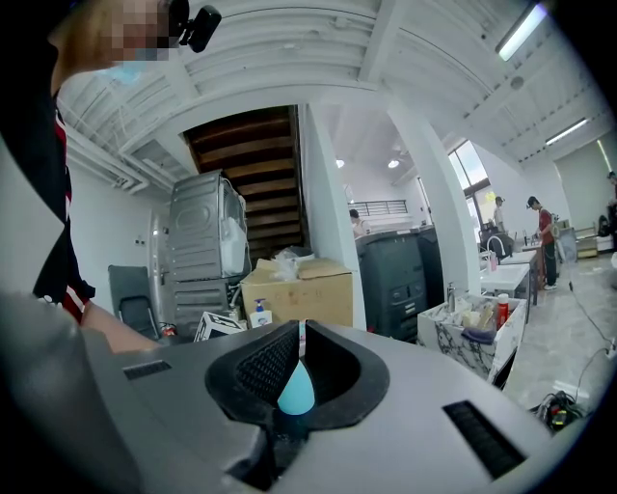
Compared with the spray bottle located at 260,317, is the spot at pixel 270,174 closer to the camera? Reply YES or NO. NO
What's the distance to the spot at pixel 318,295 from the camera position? 63.2 cm
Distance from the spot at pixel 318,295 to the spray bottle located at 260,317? 26.9 cm
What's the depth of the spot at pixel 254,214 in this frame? 222.6 cm
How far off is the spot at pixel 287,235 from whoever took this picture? 260.7 cm
